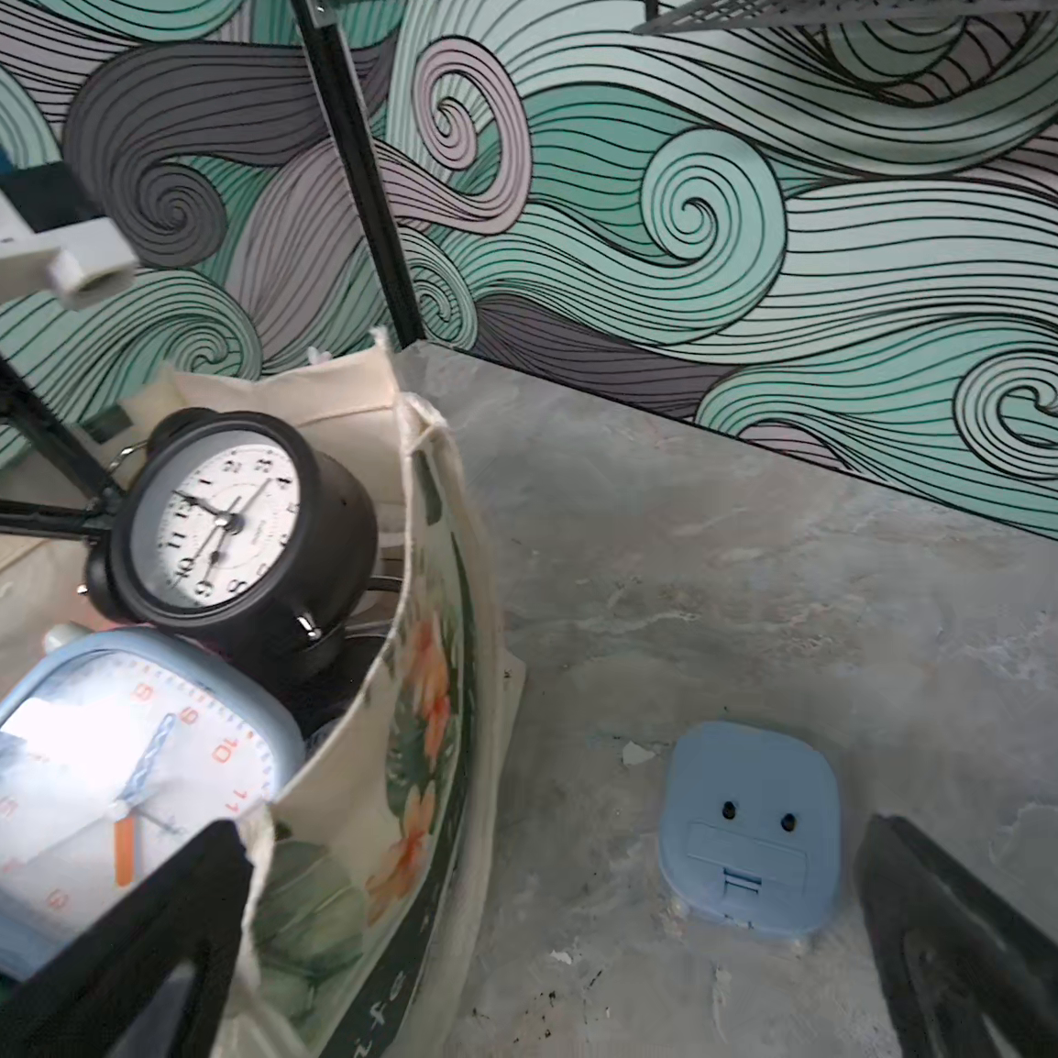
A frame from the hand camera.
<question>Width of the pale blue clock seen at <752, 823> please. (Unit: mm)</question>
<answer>90</answer>
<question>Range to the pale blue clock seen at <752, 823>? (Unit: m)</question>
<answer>0.324</answer>
